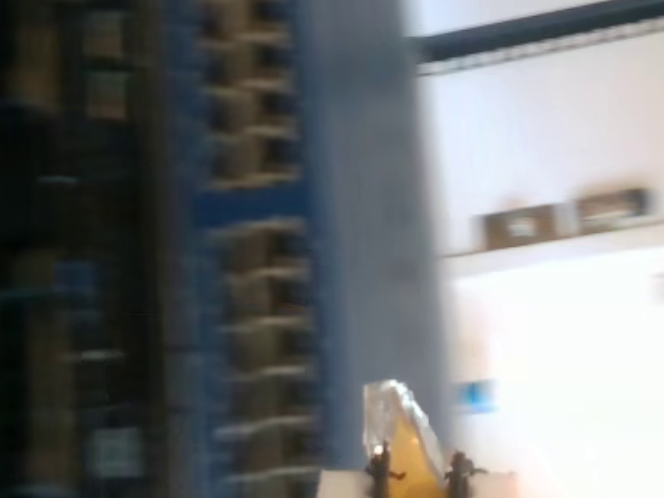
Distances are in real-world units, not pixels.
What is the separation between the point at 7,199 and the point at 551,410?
1649 mm

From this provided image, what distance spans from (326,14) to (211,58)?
0.148ft

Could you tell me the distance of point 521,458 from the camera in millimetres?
1854

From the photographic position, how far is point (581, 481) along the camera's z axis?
182.6cm

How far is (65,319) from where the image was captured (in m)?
0.303

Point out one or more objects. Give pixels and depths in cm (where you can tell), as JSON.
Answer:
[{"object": "clear plug", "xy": [391, 417]}, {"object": "blue switch", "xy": [253, 115], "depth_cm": 30.9}]

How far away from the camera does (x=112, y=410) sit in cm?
29.8

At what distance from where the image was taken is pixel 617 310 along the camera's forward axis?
73.17 inches

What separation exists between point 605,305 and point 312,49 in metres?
1.638

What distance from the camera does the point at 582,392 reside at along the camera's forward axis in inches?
72.81

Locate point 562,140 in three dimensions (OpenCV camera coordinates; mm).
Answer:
(422, -201, 1928)

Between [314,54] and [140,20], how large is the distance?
49 millimetres

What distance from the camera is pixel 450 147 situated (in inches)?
77.69

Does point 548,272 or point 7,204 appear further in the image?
point 548,272

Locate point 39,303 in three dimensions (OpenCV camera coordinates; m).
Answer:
(-0.081, 0.015, 0.304)

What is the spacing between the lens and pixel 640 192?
1884mm

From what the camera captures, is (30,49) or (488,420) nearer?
(30,49)

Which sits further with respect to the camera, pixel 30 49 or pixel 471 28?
pixel 471 28
